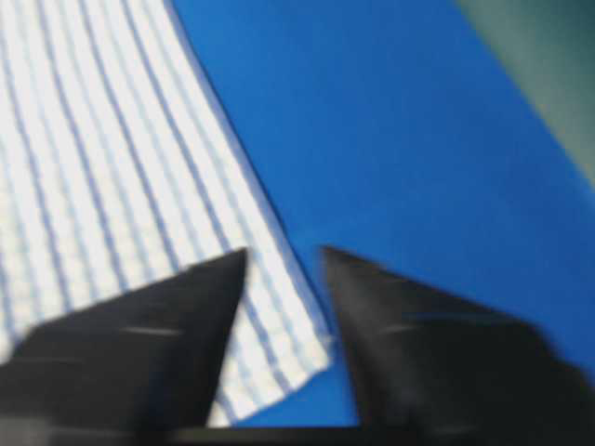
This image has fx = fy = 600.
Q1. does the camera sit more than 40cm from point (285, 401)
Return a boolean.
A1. false

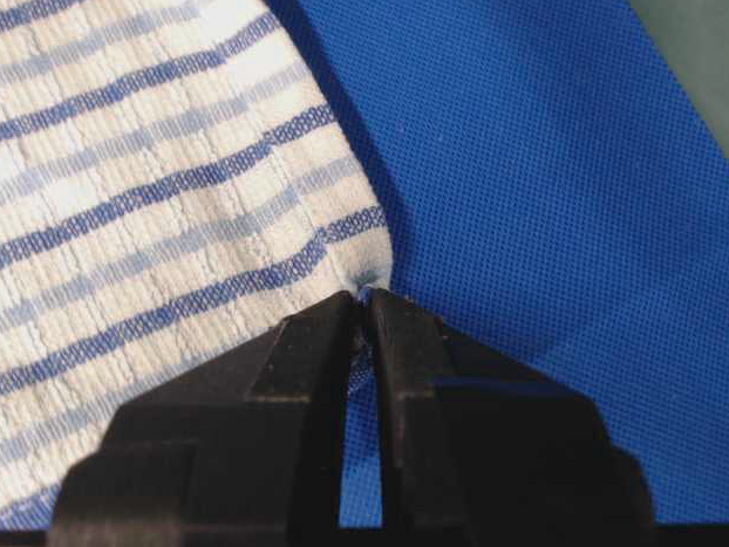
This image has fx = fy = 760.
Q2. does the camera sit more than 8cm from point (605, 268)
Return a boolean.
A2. true

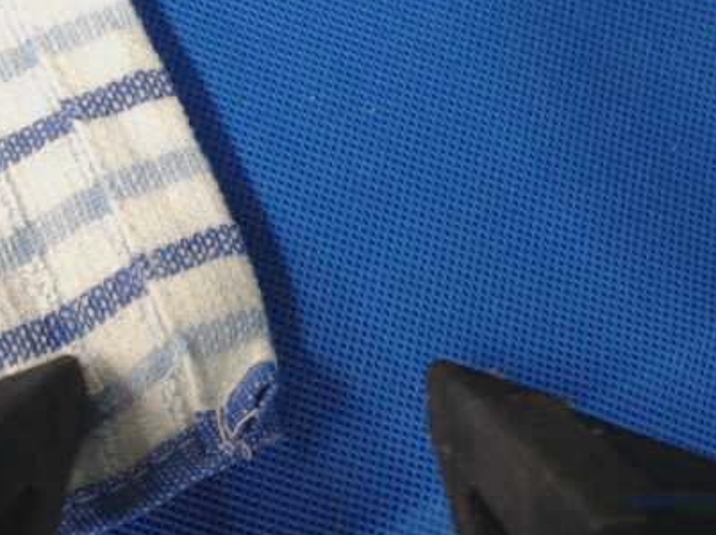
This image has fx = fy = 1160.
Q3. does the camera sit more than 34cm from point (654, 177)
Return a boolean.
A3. false

